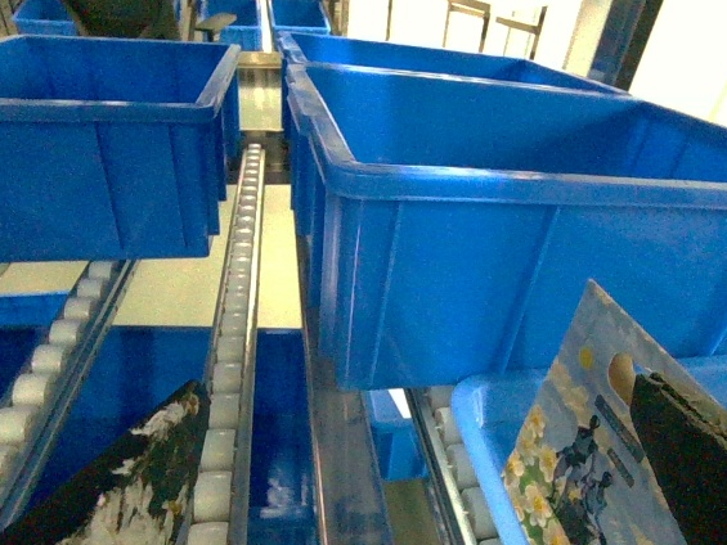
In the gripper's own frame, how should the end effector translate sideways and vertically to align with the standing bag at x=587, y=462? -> 9.5cm right, 13.9cm down
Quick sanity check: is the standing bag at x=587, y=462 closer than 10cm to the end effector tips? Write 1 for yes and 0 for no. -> 0
